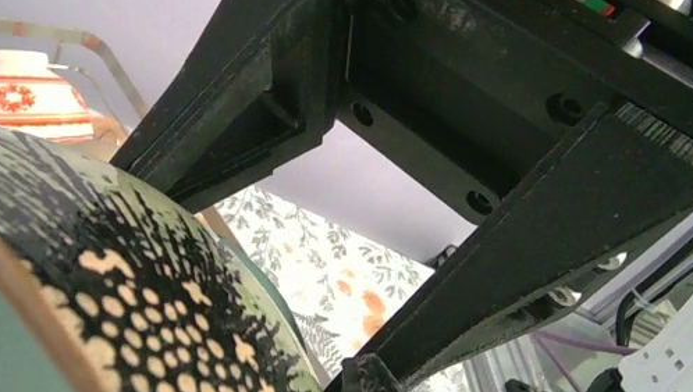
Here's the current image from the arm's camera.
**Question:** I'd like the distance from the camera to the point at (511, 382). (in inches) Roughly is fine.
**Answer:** Approx. 26 in

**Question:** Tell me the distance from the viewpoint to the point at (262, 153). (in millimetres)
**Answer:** Approx. 152 mm

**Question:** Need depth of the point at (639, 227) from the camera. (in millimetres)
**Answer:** Approx. 98 mm

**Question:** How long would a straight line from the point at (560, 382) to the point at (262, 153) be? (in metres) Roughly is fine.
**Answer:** Approx. 0.69 m

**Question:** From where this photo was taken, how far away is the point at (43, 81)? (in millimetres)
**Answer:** Approx. 398 mm

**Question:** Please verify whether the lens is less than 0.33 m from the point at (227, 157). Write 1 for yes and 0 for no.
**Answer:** 1

